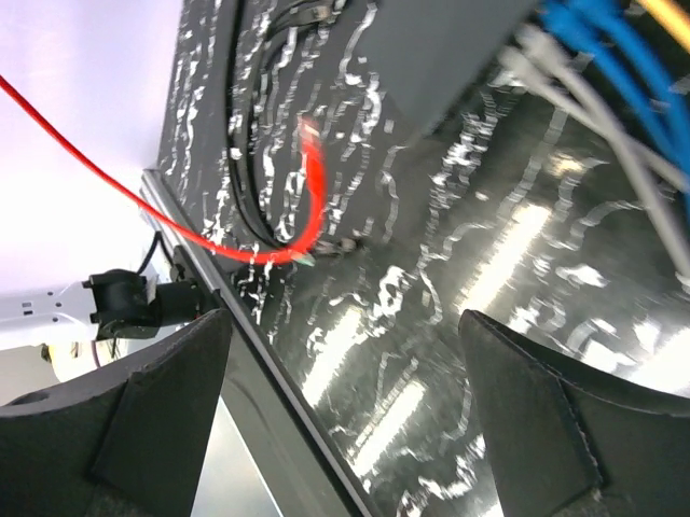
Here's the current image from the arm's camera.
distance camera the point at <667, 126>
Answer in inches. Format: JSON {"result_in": 8.0}
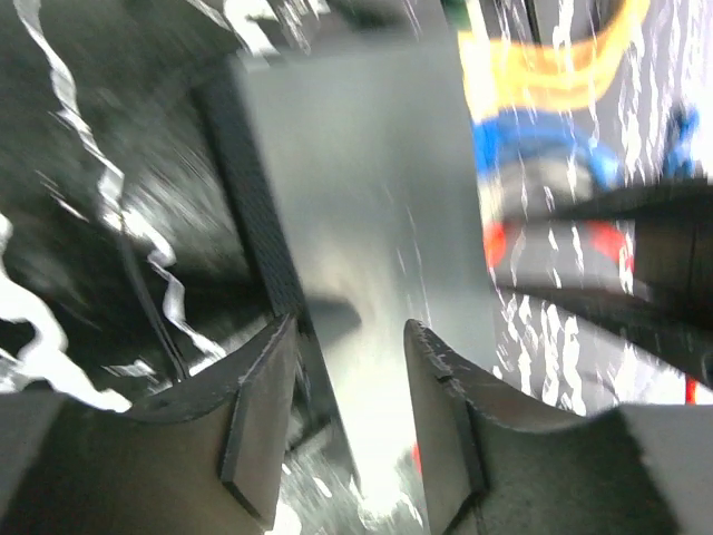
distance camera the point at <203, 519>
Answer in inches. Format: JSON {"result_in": 2.8}
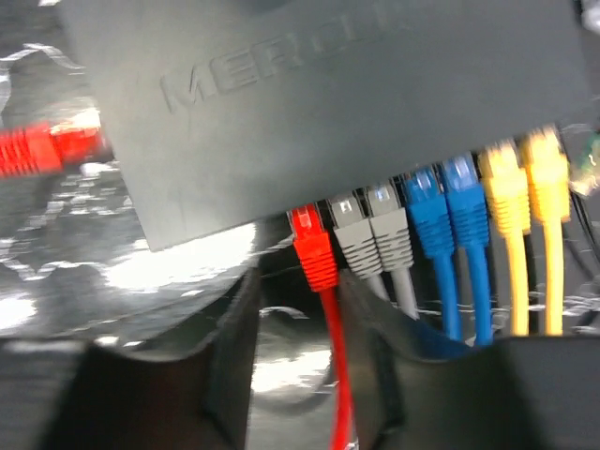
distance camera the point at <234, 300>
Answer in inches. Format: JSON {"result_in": 4.2}
